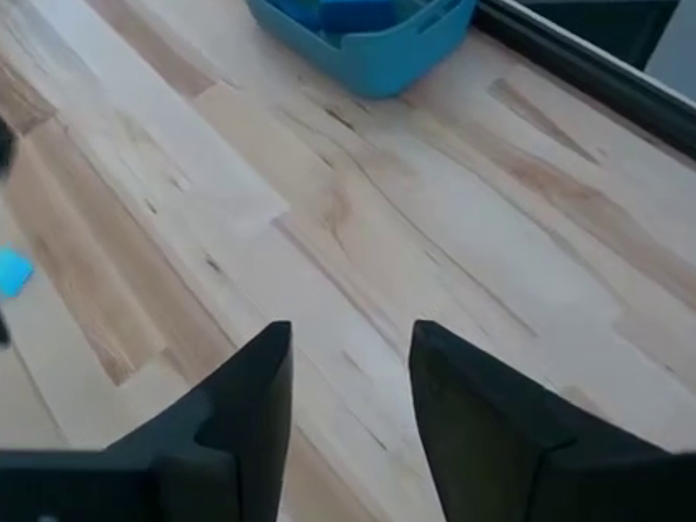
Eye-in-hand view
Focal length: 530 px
Out of the point at [614, 20] and the point at [444, 119], which one is the farther away?
Answer:
point at [614, 20]
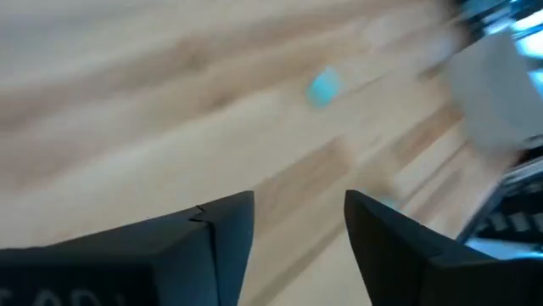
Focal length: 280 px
Out of the point at [522, 72] and the point at [379, 242], which one is the farther away?
Answer:
point at [522, 72]
